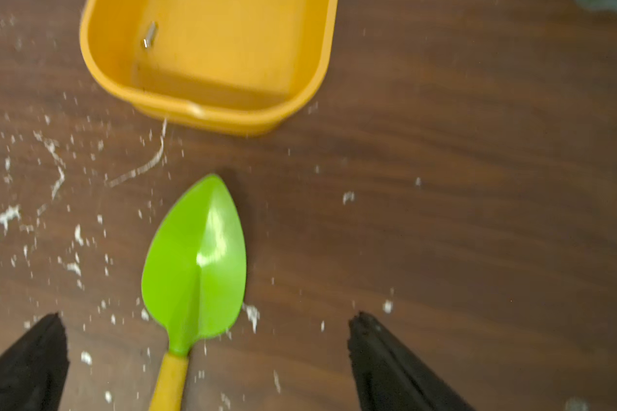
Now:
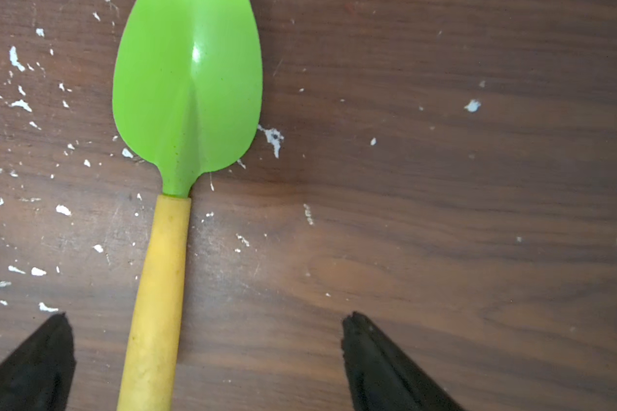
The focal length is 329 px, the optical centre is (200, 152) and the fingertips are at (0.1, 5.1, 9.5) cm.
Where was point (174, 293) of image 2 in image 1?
out of view
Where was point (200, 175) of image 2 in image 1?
[197, 339]
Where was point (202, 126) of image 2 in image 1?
[202, 299]
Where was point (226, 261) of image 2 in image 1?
out of view
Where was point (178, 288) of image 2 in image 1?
out of view
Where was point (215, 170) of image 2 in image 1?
[209, 336]
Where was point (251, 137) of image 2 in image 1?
[237, 312]
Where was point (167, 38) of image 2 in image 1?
[186, 240]
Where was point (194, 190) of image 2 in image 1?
[192, 353]
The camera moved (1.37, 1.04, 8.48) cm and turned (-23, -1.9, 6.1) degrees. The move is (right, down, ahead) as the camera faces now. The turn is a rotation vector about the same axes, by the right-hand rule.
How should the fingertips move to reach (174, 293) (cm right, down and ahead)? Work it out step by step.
In image 1: out of view, so can't triangulate
Depth ≈ 15.8 cm
Right of the camera ≈ -1.3 cm
Down from the camera ≈ 6.3 cm
From the fingertips = (right, down, depth) - fingertips = (-1.3, 6.3, 15.8) - (0.1, 5.1, 9.5) = (-1.4, 1.2, 6.3) cm
Would the fingertips close on that exact spot? no
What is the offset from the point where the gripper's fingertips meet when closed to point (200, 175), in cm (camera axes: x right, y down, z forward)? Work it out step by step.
In image 1: (197, 339)
Lens distortion: small, but non-square pixels can throw off triangulation
Depth ≈ 17.0 cm
Right of the camera = (x - centre x) · depth / focal length = (200 - 200) · 17.0 / 329 = 0.0 cm
Down from the camera = (y - centre y) · depth / focal length = (175 - 152) · 17.0 / 329 = 1.2 cm
From the fingertips = (right, down, depth) - fingertips = (0.0, 1.2, 17.0) - (0.1, 5.1, 9.5) = (-0.1, -3.9, 7.5) cm
Would the fingertips close on that exact spot? no
